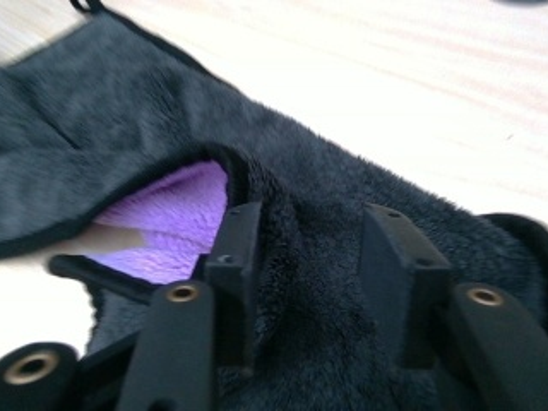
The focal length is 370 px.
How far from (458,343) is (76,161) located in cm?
18.5

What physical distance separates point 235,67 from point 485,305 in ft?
0.68

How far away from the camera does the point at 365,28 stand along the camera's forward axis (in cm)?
23.4

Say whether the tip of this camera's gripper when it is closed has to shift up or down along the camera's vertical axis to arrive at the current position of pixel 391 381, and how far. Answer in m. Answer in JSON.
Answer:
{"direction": "down", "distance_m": 0.042}

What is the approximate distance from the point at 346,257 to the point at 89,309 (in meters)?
0.11

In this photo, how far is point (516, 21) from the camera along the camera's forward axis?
0.21m

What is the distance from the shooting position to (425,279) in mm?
70

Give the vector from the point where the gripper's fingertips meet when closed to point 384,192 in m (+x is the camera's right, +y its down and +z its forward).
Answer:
(0.040, -0.012, 0.052)

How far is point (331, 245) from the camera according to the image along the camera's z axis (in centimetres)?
14.7

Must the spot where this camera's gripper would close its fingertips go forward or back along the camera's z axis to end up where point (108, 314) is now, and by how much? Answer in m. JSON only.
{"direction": "forward", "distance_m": 0.028}

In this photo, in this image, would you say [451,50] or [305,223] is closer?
[305,223]

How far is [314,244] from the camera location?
0.491ft

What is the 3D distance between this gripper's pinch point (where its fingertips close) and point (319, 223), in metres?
0.04

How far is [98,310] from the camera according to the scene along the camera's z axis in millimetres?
151

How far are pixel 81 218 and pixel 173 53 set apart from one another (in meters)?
0.13

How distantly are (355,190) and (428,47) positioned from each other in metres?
0.11

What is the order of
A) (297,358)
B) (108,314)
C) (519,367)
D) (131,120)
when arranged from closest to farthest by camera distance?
(519,367) → (297,358) → (108,314) → (131,120)

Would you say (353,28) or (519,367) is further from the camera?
(353,28)

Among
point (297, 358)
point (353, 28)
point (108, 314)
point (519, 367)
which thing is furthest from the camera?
point (353, 28)

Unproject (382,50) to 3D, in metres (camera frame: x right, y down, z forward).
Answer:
(0.064, -0.092, 0.220)

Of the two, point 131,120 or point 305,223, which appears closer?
point 305,223

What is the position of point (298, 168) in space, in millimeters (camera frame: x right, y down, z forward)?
(12, -17, 174)

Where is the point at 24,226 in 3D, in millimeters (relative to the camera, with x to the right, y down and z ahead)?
(-119, 10, 177)

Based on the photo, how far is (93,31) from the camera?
271mm

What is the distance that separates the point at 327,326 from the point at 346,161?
0.08 metres

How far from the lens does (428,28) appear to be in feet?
0.73

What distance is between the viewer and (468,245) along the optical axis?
0.450 feet
